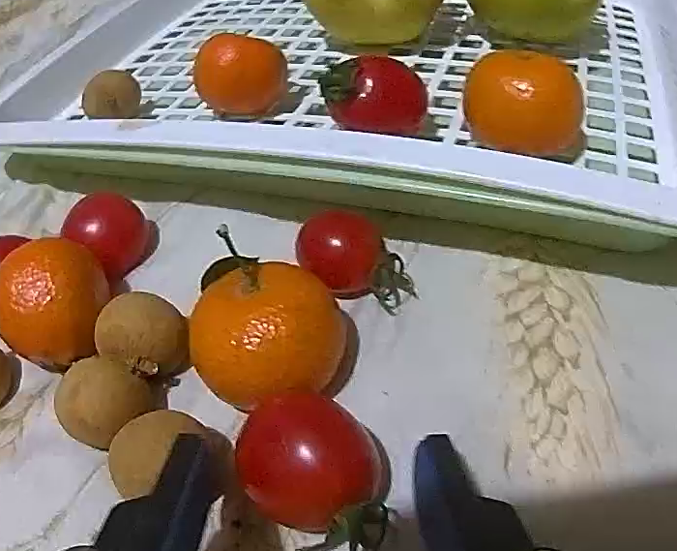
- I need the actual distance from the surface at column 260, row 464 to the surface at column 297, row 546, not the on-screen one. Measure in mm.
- ~22 mm.
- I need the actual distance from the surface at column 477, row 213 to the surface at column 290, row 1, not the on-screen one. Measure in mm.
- ~229 mm.
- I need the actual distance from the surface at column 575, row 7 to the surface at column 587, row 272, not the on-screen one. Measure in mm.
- ~127 mm.
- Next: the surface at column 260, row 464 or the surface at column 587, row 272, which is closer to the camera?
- The surface at column 260, row 464.
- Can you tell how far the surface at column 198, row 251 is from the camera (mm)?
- ~192 mm.
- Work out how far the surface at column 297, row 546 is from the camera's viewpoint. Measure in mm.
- ~122 mm.
